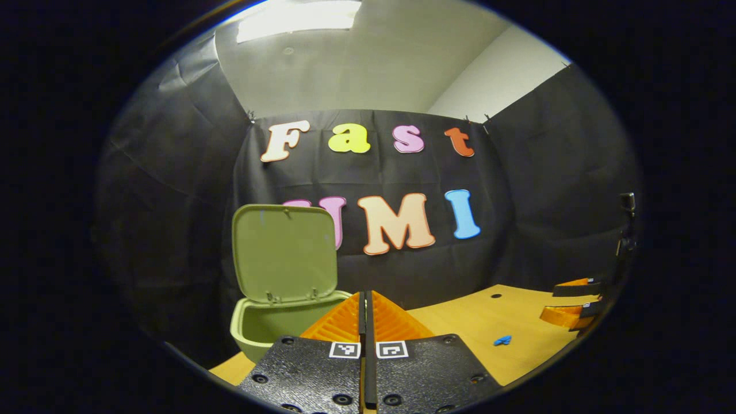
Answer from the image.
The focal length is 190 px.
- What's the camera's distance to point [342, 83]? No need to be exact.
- Approx. 159cm
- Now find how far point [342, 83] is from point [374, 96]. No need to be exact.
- Approx. 44cm
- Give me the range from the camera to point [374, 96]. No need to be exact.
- Approx. 183cm
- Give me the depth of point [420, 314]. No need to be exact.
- Approx. 62cm
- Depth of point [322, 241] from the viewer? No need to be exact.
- Approx. 31cm
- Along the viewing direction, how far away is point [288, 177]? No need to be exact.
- Approx. 78cm
